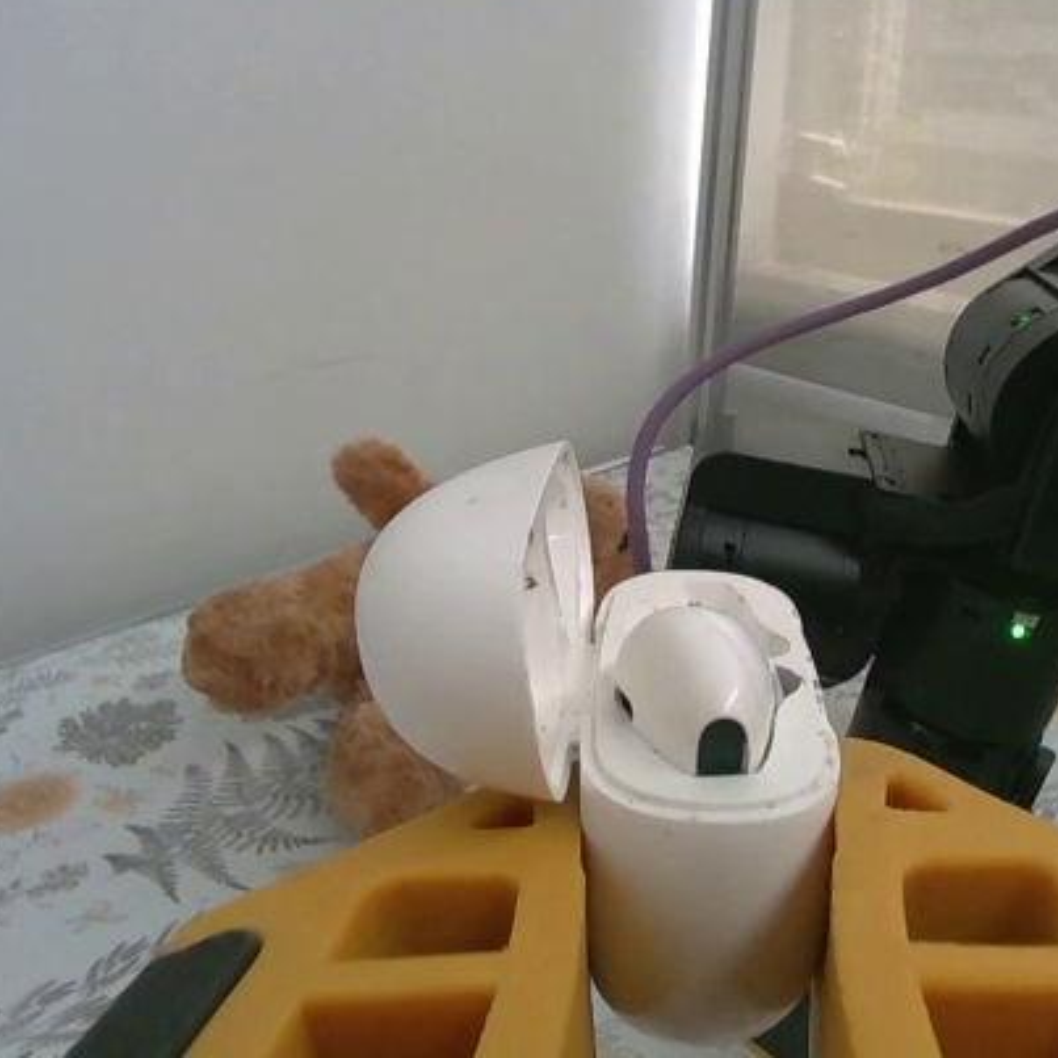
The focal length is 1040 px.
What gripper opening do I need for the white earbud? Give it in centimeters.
1.3
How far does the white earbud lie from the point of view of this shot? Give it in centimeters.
7.9
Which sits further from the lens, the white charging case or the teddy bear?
teddy bear
